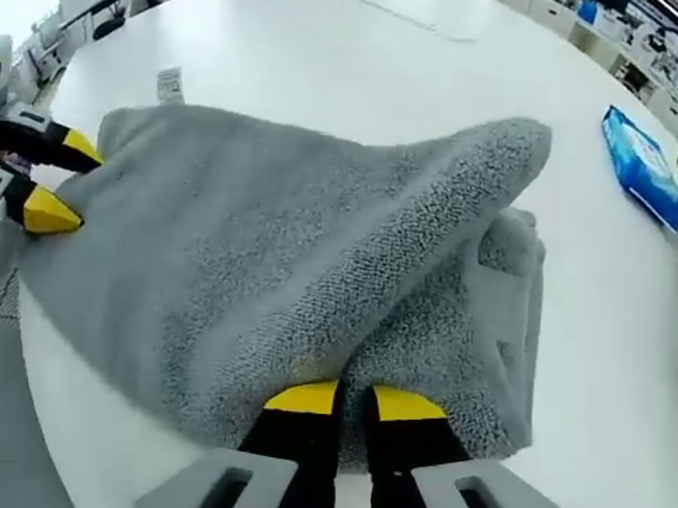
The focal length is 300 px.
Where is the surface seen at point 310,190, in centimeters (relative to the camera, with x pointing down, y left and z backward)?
(-3.3, 1.5, -15.0)

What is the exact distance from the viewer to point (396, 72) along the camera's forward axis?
0.818 ft

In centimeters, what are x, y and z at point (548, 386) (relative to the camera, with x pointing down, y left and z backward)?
(7.4, -11.4, -12.2)

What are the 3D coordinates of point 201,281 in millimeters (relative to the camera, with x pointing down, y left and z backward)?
(13, 66, -132)

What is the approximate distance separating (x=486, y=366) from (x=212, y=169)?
0.179m

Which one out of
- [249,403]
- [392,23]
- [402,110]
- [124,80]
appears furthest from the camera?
[392,23]

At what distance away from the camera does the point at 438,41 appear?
0.308m

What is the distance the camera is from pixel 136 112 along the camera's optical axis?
19.3 centimetres

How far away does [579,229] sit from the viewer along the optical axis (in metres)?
0.172

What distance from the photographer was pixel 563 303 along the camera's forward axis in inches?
5.69

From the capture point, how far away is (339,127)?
7.94 inches

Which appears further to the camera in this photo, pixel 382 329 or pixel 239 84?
pixel 239 84

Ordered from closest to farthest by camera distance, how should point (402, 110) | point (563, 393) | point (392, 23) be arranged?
point (563, 393)
point (402, 110)
point (392, 23)

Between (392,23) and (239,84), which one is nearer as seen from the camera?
(239,84)

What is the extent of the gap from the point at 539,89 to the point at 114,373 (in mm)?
498

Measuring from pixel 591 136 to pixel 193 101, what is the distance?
439mm

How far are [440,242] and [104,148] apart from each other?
26.4 cm

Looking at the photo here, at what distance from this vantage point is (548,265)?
0.157m

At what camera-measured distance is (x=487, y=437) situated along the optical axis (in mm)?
80

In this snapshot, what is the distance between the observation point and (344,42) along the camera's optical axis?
0.281 metres

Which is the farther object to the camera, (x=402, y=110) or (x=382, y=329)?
(x=402, y=110)

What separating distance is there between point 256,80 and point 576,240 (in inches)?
11.82

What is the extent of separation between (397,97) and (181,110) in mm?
180
